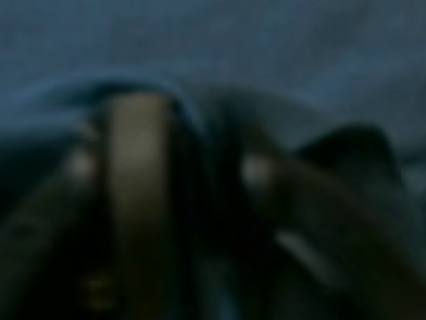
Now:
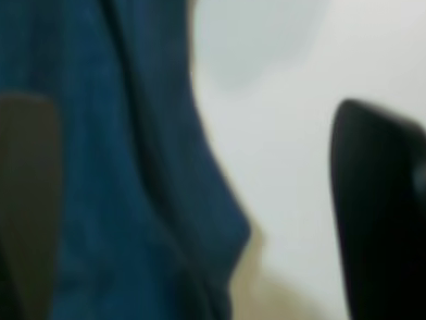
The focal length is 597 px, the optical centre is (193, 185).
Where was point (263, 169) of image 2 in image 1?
out of view
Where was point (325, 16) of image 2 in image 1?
out of view
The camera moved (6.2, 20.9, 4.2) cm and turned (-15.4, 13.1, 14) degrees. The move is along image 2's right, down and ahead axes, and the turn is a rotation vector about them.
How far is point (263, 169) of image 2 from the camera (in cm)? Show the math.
Same point in image 1: out of view, so can't triangulate
Depth ≈ 19.4 cm
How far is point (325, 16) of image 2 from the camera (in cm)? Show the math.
Same point in image 1: out of view, so can't triangulate
Depth ≈ 19.9 cm
